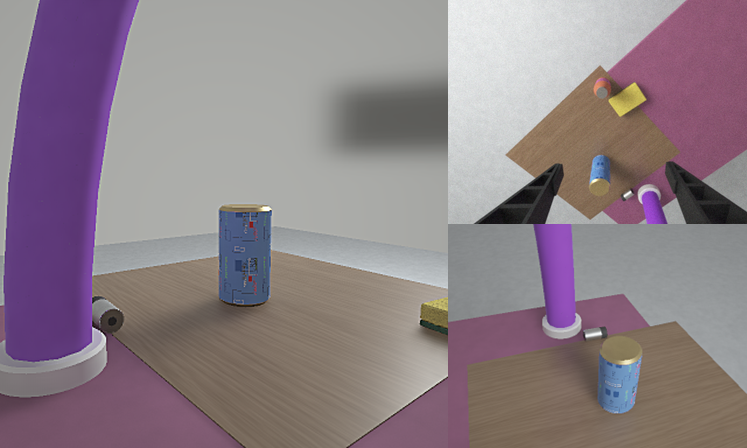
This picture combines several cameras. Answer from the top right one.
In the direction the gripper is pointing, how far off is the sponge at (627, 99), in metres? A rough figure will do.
0.39 metres
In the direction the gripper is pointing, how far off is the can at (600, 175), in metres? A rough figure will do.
0.29 metres
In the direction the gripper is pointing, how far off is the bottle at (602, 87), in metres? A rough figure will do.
0.30 metres
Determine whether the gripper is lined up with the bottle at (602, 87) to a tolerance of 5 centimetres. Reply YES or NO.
YES
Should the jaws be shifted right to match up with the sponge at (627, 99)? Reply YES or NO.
YES
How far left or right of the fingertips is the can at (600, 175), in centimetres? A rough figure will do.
left 4 centimetres
